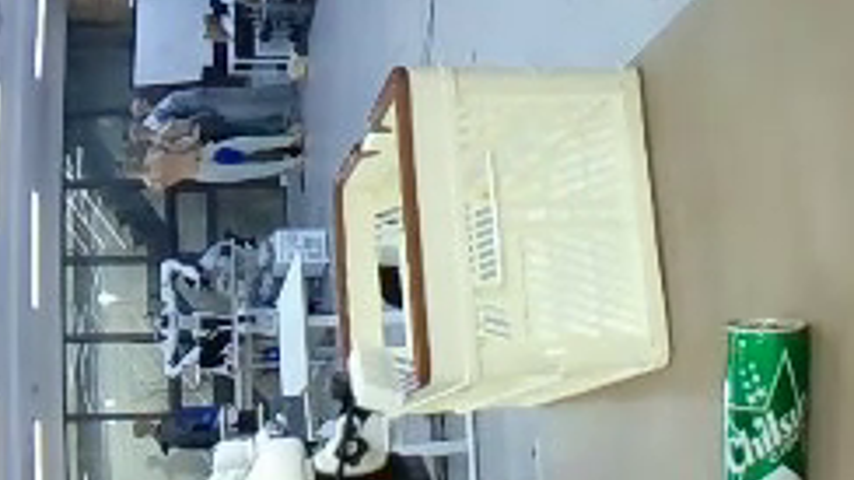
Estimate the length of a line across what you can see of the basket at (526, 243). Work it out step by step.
Real size ≈ 23.5 cm
Opposite edges: (477, 71), (515, 409)
Apparent size = sqrt((515 - 477)^2 + (409 - 71)^2) = 340 px
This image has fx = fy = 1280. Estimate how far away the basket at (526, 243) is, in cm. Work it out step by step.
Depth = focal length * real size / apparent size = 1280 * 23.5 / 340 = 88.5 cm
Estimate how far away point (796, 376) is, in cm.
70.9
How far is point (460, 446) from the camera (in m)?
3.74
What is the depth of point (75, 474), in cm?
481.6
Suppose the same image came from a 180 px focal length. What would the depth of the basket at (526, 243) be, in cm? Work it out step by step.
Depth = focal length * real size / apparent size = 180 * 23.5 / 340 = 12.4 cm
